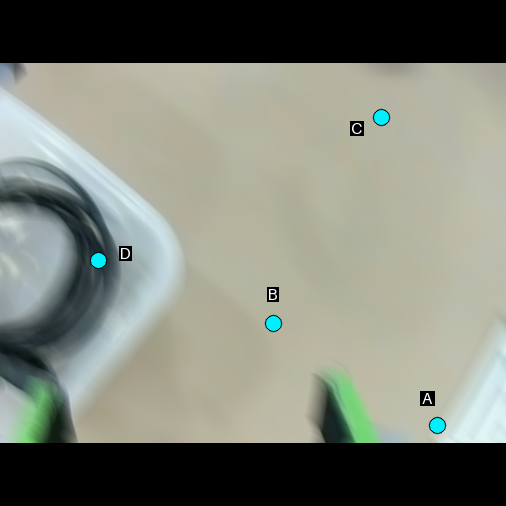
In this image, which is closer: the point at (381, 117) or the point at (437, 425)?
point at (437, 425)

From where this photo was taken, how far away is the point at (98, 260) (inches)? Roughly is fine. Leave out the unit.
14

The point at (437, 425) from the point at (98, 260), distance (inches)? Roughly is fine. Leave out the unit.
13

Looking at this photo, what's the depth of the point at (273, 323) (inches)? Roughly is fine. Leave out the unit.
16

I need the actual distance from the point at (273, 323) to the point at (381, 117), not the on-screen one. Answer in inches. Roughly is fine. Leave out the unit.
10

